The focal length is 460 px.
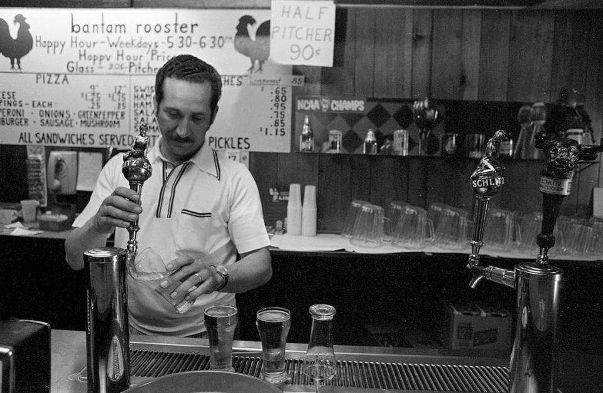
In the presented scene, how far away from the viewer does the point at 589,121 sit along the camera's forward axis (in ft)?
10.0

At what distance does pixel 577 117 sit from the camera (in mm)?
3061

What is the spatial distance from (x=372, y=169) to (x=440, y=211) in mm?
524

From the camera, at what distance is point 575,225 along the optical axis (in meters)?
2.83

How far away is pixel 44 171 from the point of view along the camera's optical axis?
321cm

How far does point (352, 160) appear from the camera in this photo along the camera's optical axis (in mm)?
3162

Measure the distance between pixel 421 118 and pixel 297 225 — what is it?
1064 millimetres

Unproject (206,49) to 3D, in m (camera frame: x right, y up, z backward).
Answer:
(-0.63, 0.97, -3.07)

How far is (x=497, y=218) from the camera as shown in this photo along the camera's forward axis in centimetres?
288

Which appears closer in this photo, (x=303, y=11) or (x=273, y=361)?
(x=273, y=361)

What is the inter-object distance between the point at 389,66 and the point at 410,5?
402mm

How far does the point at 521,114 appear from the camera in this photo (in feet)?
10.1

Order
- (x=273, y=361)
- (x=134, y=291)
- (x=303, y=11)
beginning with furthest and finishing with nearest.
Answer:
(x=303, y=11) → (x=134, y=291) → (x=273, y=361)

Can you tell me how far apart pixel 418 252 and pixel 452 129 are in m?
0.93

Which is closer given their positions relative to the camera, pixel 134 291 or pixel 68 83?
pixel 134 291

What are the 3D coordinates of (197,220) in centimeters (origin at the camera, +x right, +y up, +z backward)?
(-38, -9, -170)

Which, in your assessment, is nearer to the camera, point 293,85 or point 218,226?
point 218,226

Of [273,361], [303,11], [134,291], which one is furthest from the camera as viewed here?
[303,11]

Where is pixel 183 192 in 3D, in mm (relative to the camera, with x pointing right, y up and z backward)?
(-437, 15, -1715)

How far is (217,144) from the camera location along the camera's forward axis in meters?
3.14

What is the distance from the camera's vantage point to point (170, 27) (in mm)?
3057

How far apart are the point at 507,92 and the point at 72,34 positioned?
9.66 feet

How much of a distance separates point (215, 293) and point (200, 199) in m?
0.35
